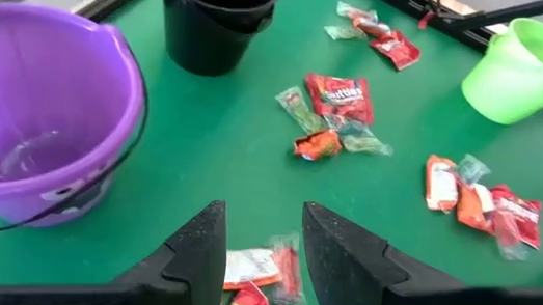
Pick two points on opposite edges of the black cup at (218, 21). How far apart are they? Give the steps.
Actual span: about 12.7 cm
Edges: (164, 21), (270, 21)
Span in pixels = 270 - 164 = 106 px
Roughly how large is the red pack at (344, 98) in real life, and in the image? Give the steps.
Actual span: about 8.7 cm
Edges: (311, 96), (369, 101)
Span in pixels = sqrt((369 - 311)^2 + (101 - 96)^2) = 58 px
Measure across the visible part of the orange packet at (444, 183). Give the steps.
Actual span: about 4.0 cm
Edges: (426, 183), (456, 183)
Span in pixels = 456 - 426 = 30 px
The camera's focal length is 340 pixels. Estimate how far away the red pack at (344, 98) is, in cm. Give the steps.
Distance = focal length * actual span / span in pixels = 340 * 8.7 / 58 = 51.0 cm
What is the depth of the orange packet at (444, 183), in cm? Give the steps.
Distance = focal length * actual span / span in pixels = 340 * 4.0 / 30 = 45.3 cm
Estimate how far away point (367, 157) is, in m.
0.451
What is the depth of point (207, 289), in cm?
7.1
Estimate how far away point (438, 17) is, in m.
0.674
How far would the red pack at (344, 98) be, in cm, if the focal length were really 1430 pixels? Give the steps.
Distance = focal length * actual span / span in pixels = 1430 * 8.7 / 58 = 214.5 cm
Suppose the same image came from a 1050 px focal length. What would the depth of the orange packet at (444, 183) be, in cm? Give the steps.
Distance = focal length * actual span / span in pixels = 1050 * 4.0 / 30 = 140.0 cm
